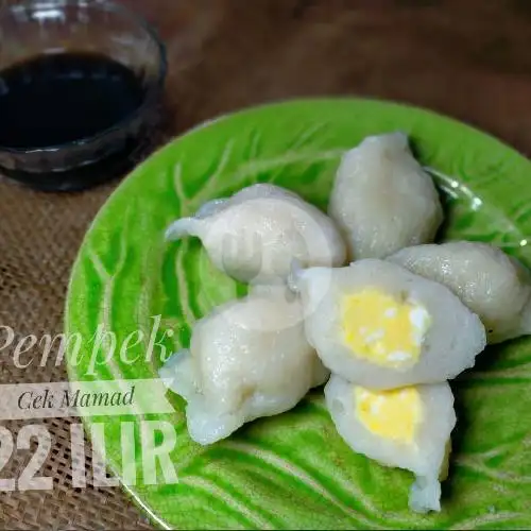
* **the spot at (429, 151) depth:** 431 mm
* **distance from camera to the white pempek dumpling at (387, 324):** 354 mm
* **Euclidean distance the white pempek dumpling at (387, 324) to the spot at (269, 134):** 113 mm
